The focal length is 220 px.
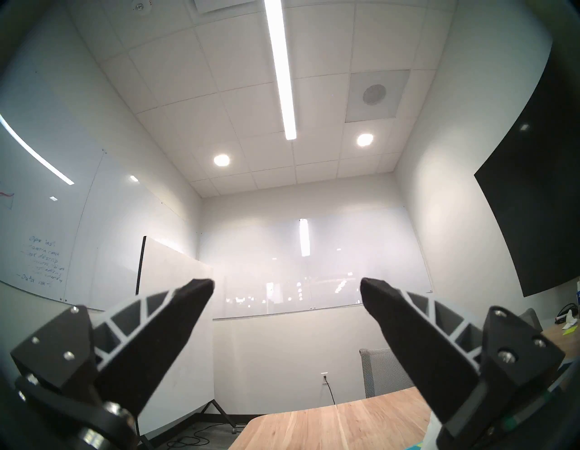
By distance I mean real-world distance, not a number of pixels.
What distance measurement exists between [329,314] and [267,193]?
6.296 feet

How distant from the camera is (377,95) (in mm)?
2119

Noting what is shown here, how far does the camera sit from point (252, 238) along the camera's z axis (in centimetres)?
311.6

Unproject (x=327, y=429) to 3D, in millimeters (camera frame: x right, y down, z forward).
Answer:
(116, 612, 558)

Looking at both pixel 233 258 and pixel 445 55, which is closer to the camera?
pixel 445 55

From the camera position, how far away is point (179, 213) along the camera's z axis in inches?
107.45

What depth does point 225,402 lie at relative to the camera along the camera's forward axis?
227.0cm

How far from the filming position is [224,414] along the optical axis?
2039mm

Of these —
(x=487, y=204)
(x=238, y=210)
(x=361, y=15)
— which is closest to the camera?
(x=361, y=15)

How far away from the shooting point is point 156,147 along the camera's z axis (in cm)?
238.7

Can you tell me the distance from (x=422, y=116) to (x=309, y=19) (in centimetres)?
163.2

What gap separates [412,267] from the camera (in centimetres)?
270.1

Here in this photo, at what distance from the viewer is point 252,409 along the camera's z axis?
221.9cm

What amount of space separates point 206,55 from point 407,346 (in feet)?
7.296

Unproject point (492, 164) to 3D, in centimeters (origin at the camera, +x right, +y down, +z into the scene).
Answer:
(141.7, -40.7, 130.2)

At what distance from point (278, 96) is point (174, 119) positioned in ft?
3.604

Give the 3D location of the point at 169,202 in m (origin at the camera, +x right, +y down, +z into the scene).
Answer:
(-1.417, -0.248, 2.534)

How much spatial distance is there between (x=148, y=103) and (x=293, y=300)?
267.0 centimetres

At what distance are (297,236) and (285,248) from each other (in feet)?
0.767

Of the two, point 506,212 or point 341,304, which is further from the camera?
point 341,304

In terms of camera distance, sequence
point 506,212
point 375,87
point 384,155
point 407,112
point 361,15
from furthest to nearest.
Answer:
1. point 384,155
2. point 407,112
3. point 375,87
4. point 361,15
5. point 506,212

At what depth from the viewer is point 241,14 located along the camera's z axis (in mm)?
1370

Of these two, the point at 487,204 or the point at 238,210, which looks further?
the point at 238,210
